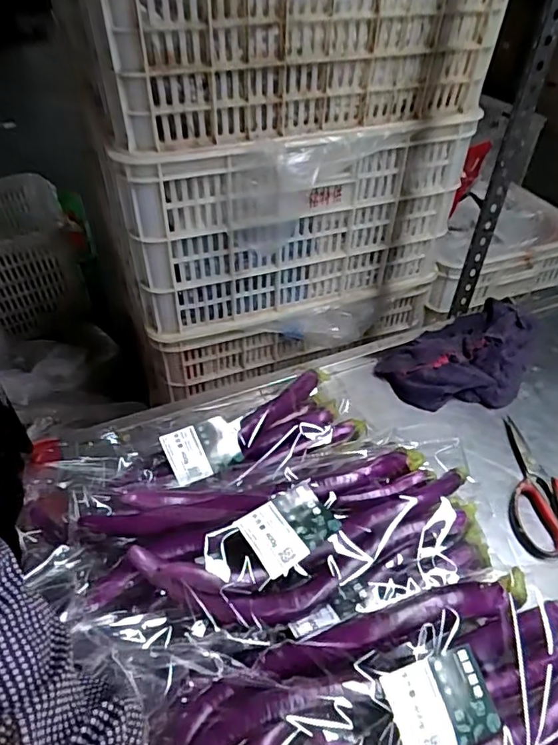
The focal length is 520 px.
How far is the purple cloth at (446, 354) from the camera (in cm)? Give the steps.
Endpoints: (393, 392), (534, 320)
Real size ≈ 22.7 cm
Size in the image = √((534 - 393)² + (392 - 320)²) = 158 px
Depth = focal length × real size / size in the image = 520 × 22.7 / 158 = 74.7 cm
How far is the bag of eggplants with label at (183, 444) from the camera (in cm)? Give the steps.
Endpoints: (35, 483), (335, 406)
Real size ≈ 36.5 cm
Size in the image = √((335 - 35)² + (483 - 406)²) = 310 px
Depth = focal length × real size / size in the image = 520 × 36.5 / 310 = 61.2 cm
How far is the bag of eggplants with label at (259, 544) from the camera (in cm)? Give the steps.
Endpoints: (83, 602), (475, 514)
Real size ≈ 37.3 cm
Size in the image = √((475 - 83)² + (602 - 514)²) = 402 px
Depth = focal length × real size / size in the image = 520 × 37.3 / 402 = 48.2 cm
